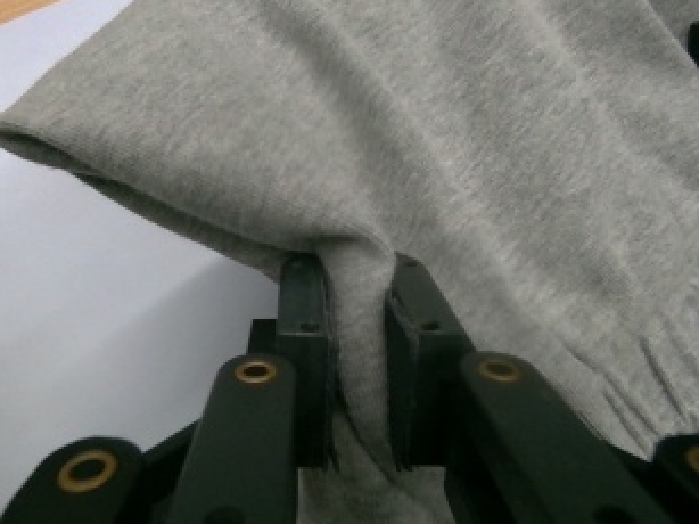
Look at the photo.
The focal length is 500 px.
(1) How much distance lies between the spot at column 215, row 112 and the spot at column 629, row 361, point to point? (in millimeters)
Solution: roughly 133 millimeters
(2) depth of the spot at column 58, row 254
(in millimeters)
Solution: 223 millimeters from the camera.
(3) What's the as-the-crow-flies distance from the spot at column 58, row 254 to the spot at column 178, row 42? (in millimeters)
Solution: Just about 175 millimeters.
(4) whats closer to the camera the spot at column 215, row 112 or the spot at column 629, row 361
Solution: Should be the spot at column 215, row 112.
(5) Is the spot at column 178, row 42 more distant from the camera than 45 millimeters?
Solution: Yep.
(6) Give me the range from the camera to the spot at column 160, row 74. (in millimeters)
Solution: Maybe 86 millimeters.
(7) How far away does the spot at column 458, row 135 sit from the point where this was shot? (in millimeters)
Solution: Close to 131 millimeters.
